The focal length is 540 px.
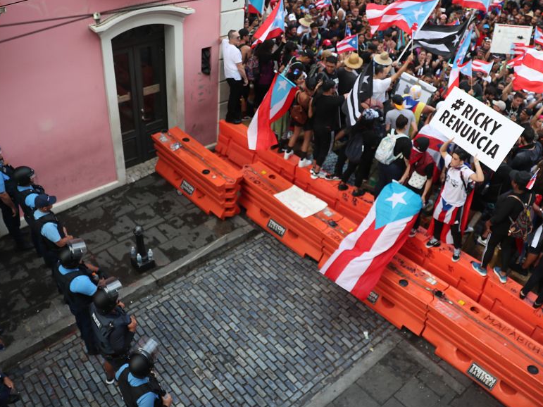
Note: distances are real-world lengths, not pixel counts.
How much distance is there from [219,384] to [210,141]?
6.59m

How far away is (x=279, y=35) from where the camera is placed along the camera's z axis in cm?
1148

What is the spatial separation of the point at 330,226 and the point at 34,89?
17.6 feet

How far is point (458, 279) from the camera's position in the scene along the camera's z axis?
842cm

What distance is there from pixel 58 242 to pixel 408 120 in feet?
19.9

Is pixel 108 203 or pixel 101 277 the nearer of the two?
pixel 101 277

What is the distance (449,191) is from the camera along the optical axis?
8223 millimetres

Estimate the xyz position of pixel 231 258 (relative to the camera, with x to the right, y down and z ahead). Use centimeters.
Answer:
(-70, 96, 938)

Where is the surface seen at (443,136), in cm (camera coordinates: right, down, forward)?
(283, -111, 875)

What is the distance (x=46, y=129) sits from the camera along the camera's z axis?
939 cm

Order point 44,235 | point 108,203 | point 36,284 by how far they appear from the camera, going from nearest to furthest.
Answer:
point 44,235, point 36,284, point 108,203

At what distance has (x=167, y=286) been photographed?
8.79 metres

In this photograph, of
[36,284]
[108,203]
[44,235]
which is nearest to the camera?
[44,235]

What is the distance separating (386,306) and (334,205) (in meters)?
2.27

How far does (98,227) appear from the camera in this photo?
997 cm

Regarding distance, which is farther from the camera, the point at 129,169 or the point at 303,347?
the point at 129,169

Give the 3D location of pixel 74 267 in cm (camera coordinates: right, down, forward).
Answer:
(-245, 80, 675)

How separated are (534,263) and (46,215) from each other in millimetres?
7744

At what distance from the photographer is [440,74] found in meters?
13.4

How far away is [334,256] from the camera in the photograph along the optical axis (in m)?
8.37

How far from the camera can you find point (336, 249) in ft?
27.8

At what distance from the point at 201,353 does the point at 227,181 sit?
11.1ft

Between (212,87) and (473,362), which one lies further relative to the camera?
(212,87)
